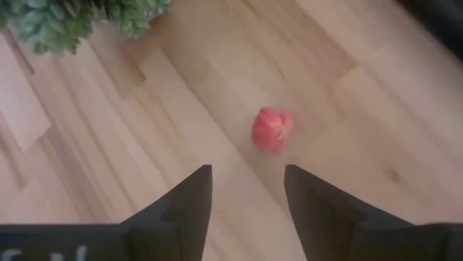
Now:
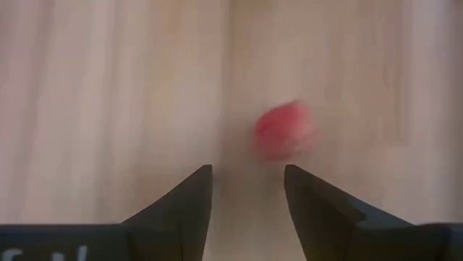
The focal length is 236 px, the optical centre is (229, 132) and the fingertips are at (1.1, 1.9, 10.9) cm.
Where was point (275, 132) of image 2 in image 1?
[267, 131]
